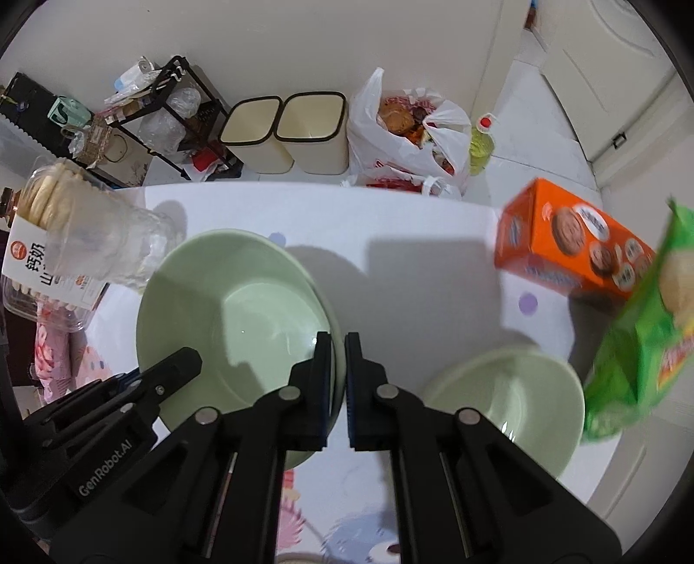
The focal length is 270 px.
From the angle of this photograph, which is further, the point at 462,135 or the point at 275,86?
the point at 275,86

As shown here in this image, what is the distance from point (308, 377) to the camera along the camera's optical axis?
88 millimetres

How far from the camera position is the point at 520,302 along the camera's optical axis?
156 millimetres

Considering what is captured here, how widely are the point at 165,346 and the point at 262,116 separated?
88.9 cm

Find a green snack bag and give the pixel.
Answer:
(642, 330)

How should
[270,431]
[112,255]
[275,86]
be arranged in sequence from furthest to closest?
[275,86] > [112,255] > [270,431]

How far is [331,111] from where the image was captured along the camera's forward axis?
73.4 cm

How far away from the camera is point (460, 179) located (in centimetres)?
59.3

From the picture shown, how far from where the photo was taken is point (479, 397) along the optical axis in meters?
0.15

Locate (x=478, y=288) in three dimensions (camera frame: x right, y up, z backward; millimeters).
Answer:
(97, -11, -164)

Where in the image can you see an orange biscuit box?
(573, 243)

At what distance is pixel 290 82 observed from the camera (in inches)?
27.62

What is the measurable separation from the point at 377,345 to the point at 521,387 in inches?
4.50

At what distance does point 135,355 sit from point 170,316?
150 mm

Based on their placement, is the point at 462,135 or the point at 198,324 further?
the point at 462,135

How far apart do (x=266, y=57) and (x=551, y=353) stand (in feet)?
2.98

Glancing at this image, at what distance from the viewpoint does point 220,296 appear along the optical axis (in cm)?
15.7

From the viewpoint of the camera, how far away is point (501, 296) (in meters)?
0.16

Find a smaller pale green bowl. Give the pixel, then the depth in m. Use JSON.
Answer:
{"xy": [508, 399], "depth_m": 0.146}

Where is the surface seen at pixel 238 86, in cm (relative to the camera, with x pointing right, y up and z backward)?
(-34.2, 65.3, -72.3)
